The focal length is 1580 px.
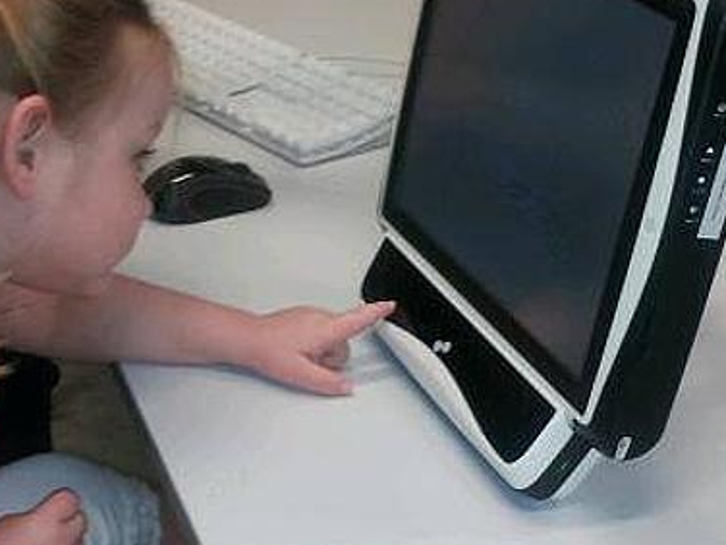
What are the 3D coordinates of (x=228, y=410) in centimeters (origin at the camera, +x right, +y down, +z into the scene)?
(-8, 8, 94)

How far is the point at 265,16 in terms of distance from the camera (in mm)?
1537

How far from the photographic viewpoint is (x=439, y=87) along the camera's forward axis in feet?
3.23

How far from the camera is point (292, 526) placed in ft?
2.74

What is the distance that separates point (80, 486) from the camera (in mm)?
1132

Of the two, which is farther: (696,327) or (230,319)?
(230,319)

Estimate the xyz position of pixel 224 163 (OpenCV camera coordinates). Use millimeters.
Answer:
(-102, -81, 1166)

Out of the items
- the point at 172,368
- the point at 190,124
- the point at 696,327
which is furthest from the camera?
the point at 190,124

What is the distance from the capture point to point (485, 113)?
0.93 meters

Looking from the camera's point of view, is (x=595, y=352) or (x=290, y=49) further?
(x=290, y=49)

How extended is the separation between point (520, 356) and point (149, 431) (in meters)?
0.22

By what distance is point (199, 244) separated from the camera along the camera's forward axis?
1117 mm

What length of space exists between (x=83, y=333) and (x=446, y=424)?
241mm

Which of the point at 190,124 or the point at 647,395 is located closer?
the point at 647,395

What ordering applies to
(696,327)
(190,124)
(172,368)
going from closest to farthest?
(696,327) < (172,368) < (190,124)

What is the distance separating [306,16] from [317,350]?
0.66 m

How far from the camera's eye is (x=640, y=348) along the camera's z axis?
2.58ft

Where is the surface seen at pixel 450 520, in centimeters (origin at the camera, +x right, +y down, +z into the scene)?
(5, 13, 85)

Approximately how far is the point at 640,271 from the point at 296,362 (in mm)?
255

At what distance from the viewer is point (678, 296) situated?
2.54ft

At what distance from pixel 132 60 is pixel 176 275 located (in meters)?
0.24

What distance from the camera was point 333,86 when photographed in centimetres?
132

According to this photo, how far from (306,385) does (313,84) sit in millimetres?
436
